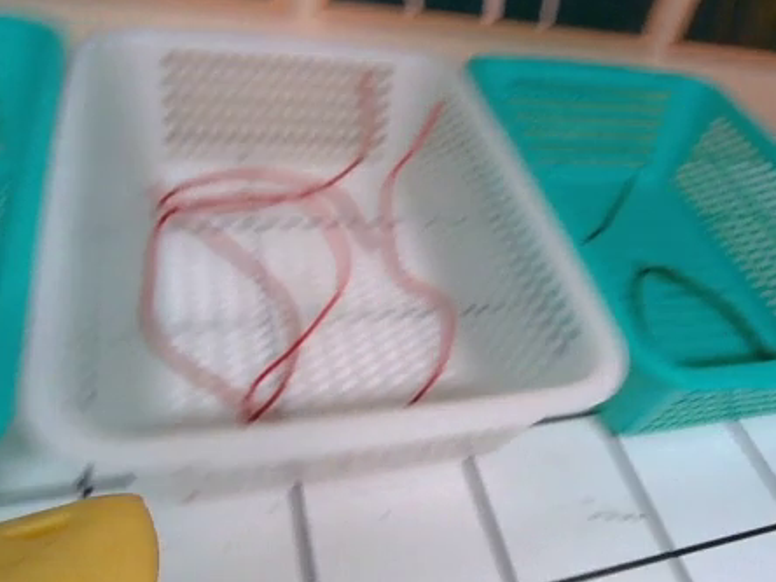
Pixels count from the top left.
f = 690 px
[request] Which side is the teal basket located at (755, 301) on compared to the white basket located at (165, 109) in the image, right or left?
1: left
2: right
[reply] 2
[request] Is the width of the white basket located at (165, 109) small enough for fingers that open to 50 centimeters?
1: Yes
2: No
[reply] 1
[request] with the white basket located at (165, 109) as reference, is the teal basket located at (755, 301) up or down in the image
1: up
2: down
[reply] 2
